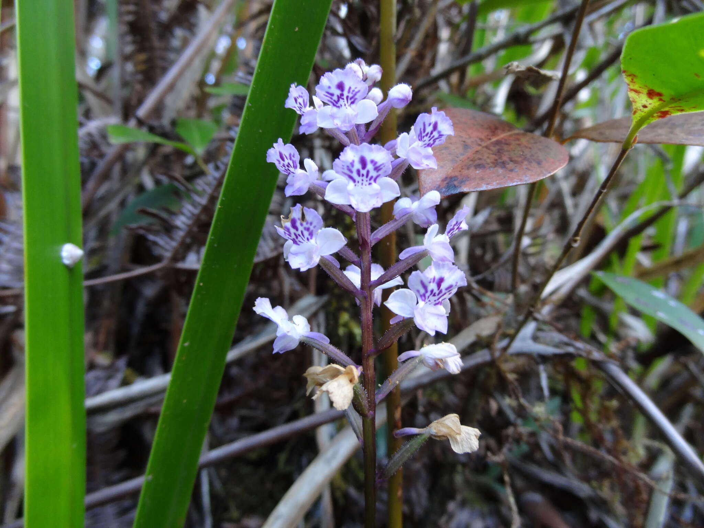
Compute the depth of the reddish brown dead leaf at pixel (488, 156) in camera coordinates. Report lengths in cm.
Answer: It's roughly 11.0cm from the lens.
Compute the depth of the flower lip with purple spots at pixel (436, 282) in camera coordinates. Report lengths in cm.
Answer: It's roughly 9.5cm from the lens.
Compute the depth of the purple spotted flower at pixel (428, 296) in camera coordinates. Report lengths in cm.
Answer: It's roughly 9.7cm from the lens.
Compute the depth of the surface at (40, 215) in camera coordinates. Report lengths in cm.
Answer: It's roughly 11.4cm from the lens.
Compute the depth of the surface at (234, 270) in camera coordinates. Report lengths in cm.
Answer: It's roughly 11.6cm from the lens.
